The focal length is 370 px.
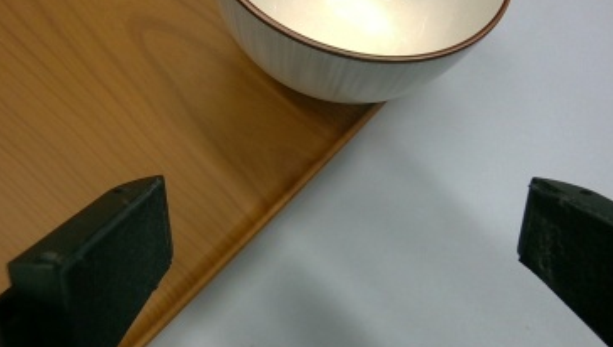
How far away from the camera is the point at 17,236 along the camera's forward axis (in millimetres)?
140

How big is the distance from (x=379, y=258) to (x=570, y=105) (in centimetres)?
14.1

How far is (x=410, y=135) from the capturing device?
0.586 ft

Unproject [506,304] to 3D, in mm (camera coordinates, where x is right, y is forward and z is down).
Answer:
(88, 159, 57)

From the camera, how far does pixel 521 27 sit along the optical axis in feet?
0.689

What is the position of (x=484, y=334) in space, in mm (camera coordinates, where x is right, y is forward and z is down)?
(75, 154, 68)

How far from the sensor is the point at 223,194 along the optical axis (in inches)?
6.09

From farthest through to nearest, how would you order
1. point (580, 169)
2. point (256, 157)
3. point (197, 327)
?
1. point (580, 169)
2. point (256, 157)
3. point (197, 327)

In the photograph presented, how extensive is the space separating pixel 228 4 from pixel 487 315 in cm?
16.1

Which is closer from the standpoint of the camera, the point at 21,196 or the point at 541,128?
the point at 21,196

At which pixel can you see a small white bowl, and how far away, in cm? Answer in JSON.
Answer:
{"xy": [361, 22], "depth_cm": 19.1}

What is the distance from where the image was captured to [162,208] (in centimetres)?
8.6

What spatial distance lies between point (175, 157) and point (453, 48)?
116mm

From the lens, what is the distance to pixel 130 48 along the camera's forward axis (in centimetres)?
17.0

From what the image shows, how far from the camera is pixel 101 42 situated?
16.9cm

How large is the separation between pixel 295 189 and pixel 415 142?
0.067 meters

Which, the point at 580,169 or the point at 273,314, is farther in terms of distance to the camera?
the point at 580,169

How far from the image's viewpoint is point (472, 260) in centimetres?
16.3
